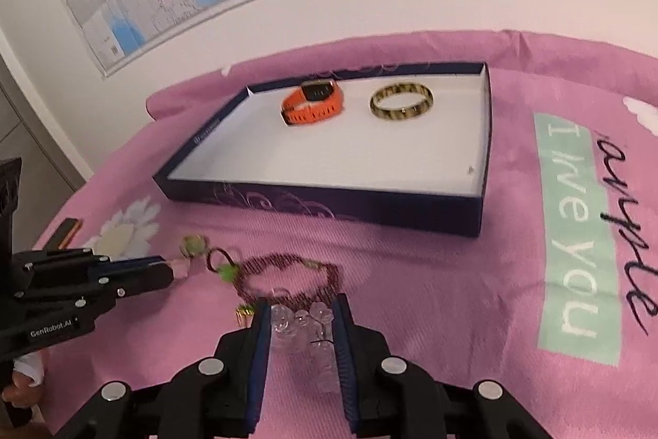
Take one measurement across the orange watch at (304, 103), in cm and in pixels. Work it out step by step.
Physical size ≈ 6.5 cm
Opposite edges: (281, 111), (342, 92)
Apparent size = sqrt((342 - 281)^2 + (111 - 92)^2) = 64 px
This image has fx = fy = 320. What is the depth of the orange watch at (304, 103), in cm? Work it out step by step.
Depth = focal length * physical size / apparent size = 320 * 6.5 / 64 = 32.5 cm
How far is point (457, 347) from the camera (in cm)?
12.7
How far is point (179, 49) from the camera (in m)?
0.505
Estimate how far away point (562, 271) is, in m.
0.125
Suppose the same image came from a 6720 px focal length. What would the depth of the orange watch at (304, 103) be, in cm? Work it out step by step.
Depth = focal length * physical size / apparent size = 6720 * 6.5 / 64 = 682.5 cm
